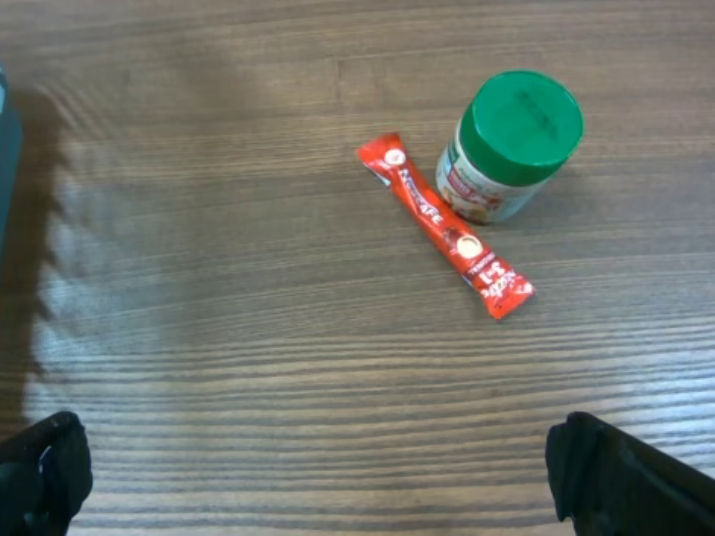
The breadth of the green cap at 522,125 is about 7.0 cm.
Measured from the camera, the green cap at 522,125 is 28.2 cm away.
